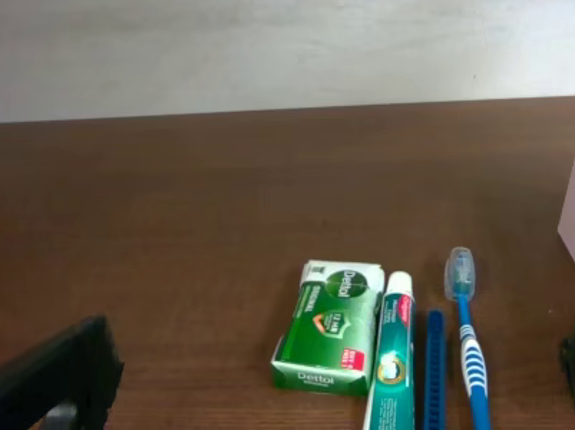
Is the toothpaste tube located at 390,406 farther from the right or left edge of the photo? -> left
Does a band rising from the image's bottom edge touch the blue-and-white plastic toothbrush located at 461,265 before it touches the toothpaste tube located at 390,406? -> no
